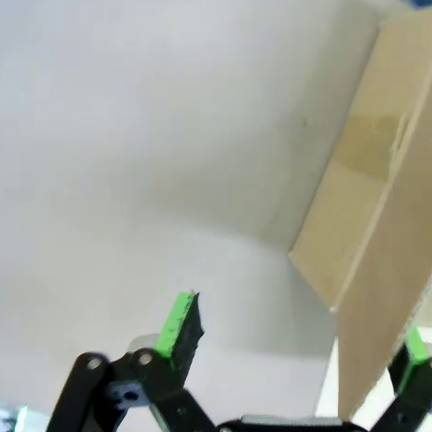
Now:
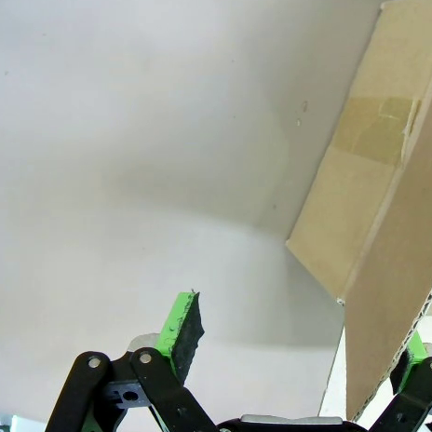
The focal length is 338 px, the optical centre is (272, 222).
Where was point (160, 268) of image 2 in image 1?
[166, 274]
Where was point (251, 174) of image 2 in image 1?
[254, 188]
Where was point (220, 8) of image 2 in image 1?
[223, 31]
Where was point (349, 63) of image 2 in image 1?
[350, 82]
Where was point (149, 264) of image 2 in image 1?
[156, 270]
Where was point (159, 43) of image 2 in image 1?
[167, 64]
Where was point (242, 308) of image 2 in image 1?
[244, 316]
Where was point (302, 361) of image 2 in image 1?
[303, 370]
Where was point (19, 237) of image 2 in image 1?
[35, 240]
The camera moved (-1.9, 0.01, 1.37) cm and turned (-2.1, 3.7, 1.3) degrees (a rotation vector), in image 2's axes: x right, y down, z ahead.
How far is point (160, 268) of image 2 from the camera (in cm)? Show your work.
In image 1: (166, 274)
Lens distortion: too large to triangulate
Estimated depth ≈ 27.8 cm
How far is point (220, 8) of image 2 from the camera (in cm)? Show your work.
In image 1: (223, 31)
Lens distortion: too large to triangulate
Estimated depth ≈ 21.9 cm
